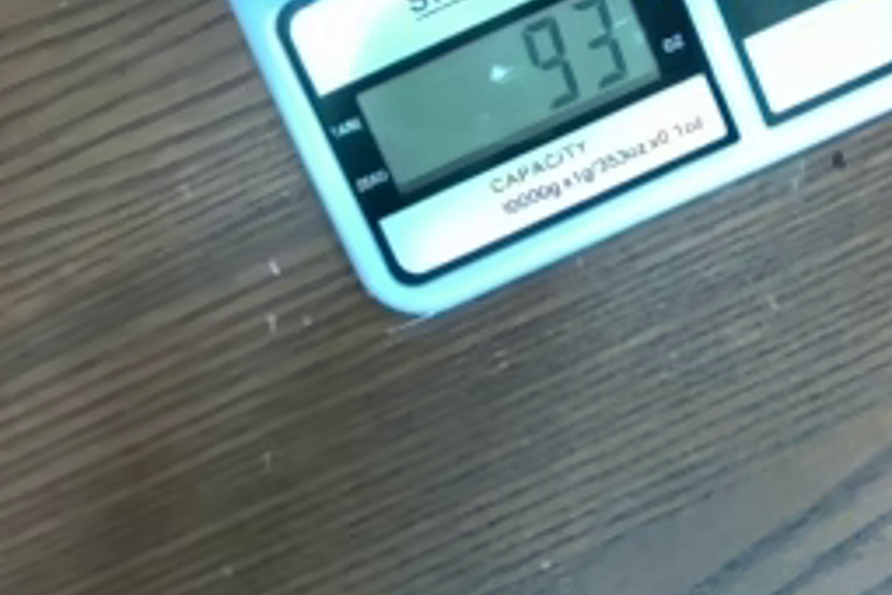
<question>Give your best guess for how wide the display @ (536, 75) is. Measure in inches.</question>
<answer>0.8 inches.</answer>
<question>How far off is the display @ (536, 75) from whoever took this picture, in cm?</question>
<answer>20.5 centimeters.</answer>
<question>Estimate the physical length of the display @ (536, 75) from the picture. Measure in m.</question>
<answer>0.051 meters.</answer>
